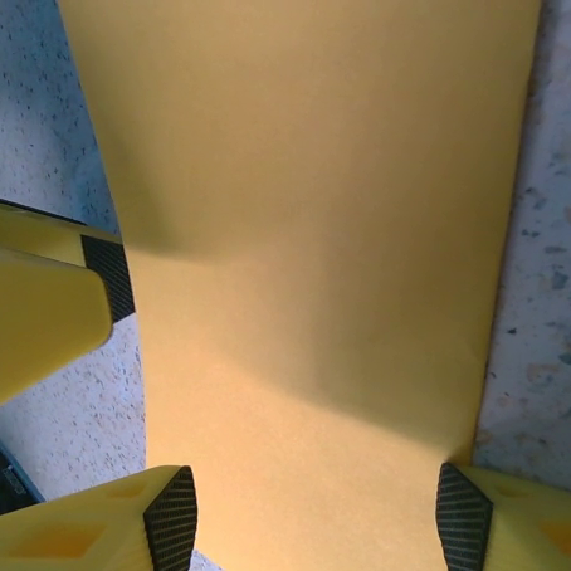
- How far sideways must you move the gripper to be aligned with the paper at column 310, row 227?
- 0.002 meters to the left
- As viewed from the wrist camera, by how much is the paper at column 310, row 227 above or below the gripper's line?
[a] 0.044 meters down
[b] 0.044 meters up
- b
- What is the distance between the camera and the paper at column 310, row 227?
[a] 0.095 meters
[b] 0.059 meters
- a
